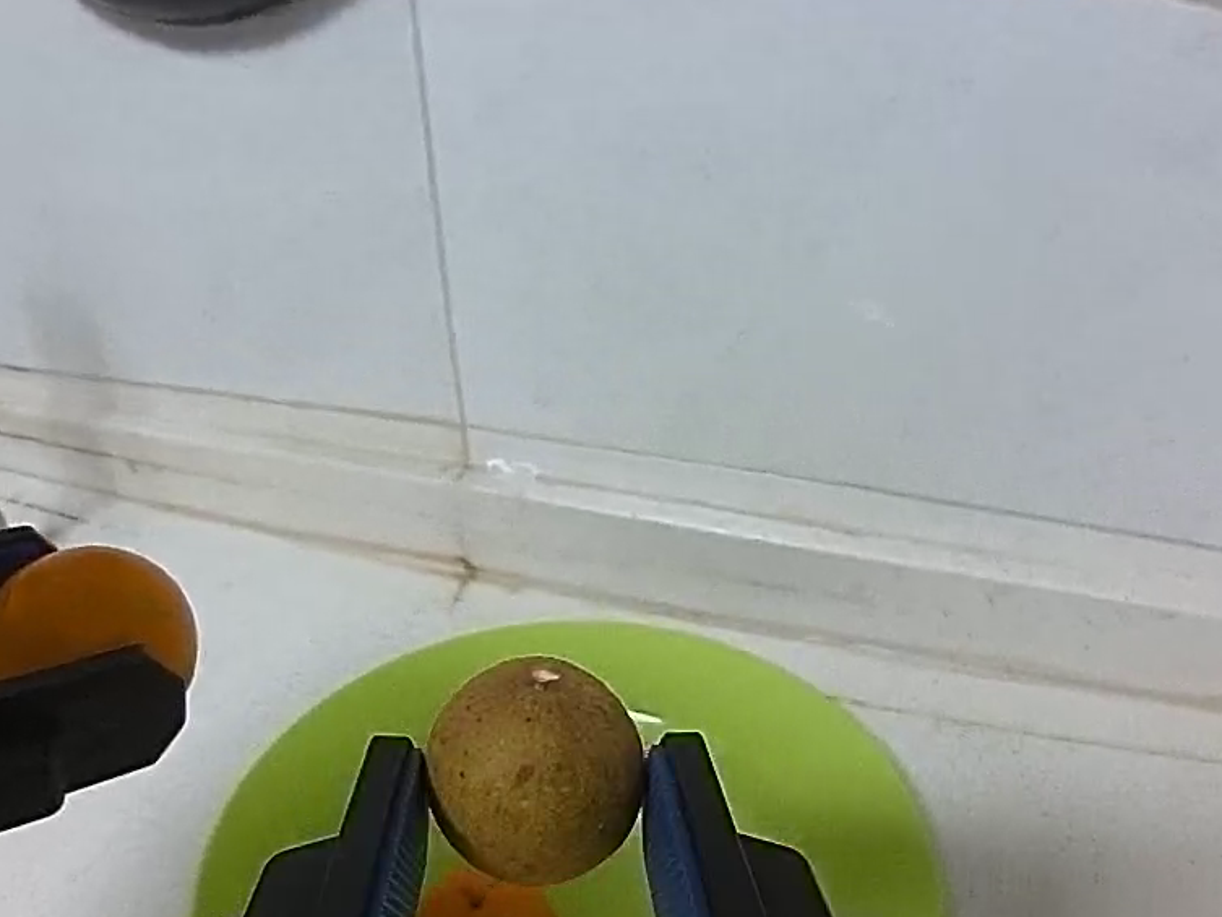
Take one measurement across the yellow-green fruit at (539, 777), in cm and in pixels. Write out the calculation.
True size ~ 2.7 cm
Endpoints: (510, 660), (565, 881)
Apparent size = sqrt((565 - 510)**2 + (881 - 660)**2) = 228 px
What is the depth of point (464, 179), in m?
0.337
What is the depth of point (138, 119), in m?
0.372
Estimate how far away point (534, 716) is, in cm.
11.0
